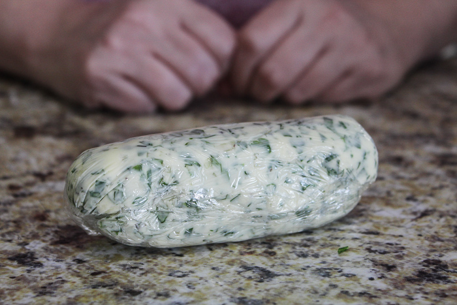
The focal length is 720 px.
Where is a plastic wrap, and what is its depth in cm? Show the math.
Position in the image: (222, 181)
Edge pixels: (68, 202), (376, 162)
Apparent span = sqrt((376 - 68)^2 + (202 - 162)^2) = 311 px
Physical span: about 13.3 cm
Depth = focal length * physical span / apparent span = 720 * 13.3 / 311 = 30.8 cm
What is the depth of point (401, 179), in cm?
37.9
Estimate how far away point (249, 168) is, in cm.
30.8
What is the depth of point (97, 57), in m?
0.46
